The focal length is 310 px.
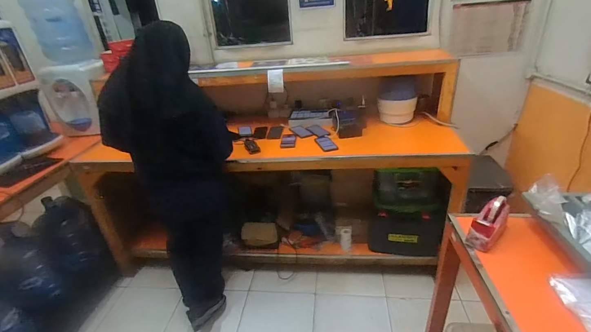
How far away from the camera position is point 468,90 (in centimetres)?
203.7

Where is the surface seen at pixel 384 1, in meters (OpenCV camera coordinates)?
(0.531, -0.988, 1.856)

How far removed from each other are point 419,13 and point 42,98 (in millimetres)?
2329

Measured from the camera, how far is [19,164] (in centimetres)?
174.9

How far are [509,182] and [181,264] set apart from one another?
78.61 inches

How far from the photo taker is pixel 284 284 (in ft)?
6.241

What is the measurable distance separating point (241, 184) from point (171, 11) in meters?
1.197

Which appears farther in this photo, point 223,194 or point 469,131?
point 469,131

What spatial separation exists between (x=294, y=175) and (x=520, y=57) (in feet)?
4.839

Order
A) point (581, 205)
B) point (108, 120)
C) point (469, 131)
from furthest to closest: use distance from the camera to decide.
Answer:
point (469, 131) → point (108, 120) → point (581, 205)

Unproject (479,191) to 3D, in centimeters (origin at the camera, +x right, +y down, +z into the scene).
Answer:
(88.0, 12.2, 148.4)

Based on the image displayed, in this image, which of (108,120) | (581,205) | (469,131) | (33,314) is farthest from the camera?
(469,131)

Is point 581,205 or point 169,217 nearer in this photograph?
point 581,205

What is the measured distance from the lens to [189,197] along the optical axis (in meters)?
1.784

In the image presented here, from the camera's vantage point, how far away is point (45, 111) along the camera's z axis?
1.923 meters

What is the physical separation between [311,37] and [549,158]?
1467 mm

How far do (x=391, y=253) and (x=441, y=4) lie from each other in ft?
4.860

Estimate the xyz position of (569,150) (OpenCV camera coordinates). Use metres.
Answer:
(1.303, -0.073, 1.472)

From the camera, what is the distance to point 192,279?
1.747 meters

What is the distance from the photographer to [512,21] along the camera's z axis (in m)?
1.703

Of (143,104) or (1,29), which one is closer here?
(143,104)

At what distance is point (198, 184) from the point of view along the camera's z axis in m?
1.793

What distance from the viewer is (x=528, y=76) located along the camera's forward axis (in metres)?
1.778
